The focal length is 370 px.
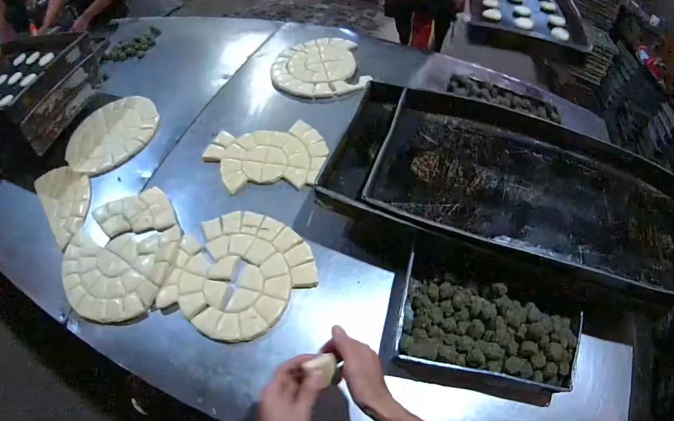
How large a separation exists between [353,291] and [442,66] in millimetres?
830

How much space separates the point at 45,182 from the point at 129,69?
0.541 m

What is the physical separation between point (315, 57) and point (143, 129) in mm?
566

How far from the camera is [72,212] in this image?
74.4 cm

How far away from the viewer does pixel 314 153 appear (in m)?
0.843

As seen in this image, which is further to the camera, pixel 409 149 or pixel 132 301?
pixel 409 149

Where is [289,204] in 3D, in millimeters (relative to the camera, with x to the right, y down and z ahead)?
(-99, -13, 769)

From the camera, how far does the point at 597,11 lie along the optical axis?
226.8 centimetres

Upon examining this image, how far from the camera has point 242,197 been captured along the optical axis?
0.779 m

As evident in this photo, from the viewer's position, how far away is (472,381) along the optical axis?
1.746 ft

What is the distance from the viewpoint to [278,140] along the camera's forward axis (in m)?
0.869

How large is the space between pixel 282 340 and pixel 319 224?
9.72 inches

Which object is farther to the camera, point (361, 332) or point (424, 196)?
point (424, 196)

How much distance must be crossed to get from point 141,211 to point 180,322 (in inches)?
11.39

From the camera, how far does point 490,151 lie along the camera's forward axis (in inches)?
30.22

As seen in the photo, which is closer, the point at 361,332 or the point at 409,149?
the point at 361,332

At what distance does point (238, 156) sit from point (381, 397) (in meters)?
0.622

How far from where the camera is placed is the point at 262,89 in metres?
1.001

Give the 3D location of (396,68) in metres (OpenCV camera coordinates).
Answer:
(0.185, -0.453, 1.088)

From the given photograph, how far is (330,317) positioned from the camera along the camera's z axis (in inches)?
25.29

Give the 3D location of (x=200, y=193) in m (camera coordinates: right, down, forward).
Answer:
(-0.308, -0.042, 0.784)
